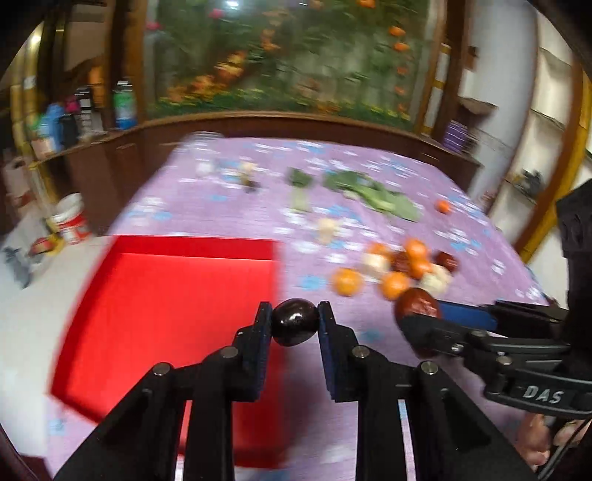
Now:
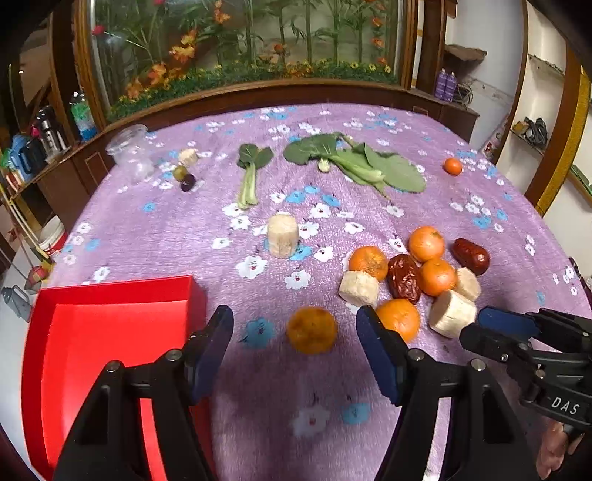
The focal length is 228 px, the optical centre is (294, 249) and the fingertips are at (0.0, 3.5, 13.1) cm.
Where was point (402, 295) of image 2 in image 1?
[401, 270]
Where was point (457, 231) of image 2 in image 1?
[439, 248]
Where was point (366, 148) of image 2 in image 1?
[381, 187]
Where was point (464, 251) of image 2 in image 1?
[442, 258]
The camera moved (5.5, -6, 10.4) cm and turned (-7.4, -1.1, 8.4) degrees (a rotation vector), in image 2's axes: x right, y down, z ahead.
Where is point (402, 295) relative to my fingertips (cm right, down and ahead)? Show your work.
In image 1: (401, 270)
Lens distortion: small
With the camera's turn undone = (401, 270) rotated by (7.4, 1.1, -8.4) degrees = (406, 224)
Shift in y = 224 - 295 = -71 px
Pixels from centre = 224 - 249 = -25 px
Depth = (focal length * move down - pixels from centre * move ahead) / shift = (228 * (-6) - (-25) * 10.4) / (-71) = (-1368 - (-260)) / (-71) = -1108 / (-71) = 15.6 cm
Right of the camera ≈ 8.1 cm
Down from the camera ≈ 3.5 cm
Offset = (right, down, depth) - fingertips = (8.1, 3.5, 15.6) - (0.0, 3.5, 13.1) = (8.1, 0.0, 2.5) cm
Would closing now pinch that exact spot? no
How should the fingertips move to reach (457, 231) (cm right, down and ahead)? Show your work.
In image 1: (439, 248)
Lens distortion: large, but it mostly cancels out here
With the camera's turn undone = (439, 248) rotated by (7.4, 1.1, -8.4) degrees = (444, 196)
Shift in y = 196 - 231 = -35 px
Pixels from centre = 196 - 249 = -53 px
Depth = (focal length * move down - pixels from centre * move ahead) / shift = (228 * (-6) - (-53) * 10.4) / (-35) = (-1368 - (-551.2)) / (-35) = -816.8 / (-35) = 23.3 cm
Right of the camera ≈ 20.4 cm
Down from the camera ≈ -2.3 cm
Offset = (right, down, depth) - fingertips = (20.4, -2.3, 23.3) - (0.0, 3.5, 13.1) = (20.4, -5.8, 10.2) cm
Would closing now pinch that exact spot? no
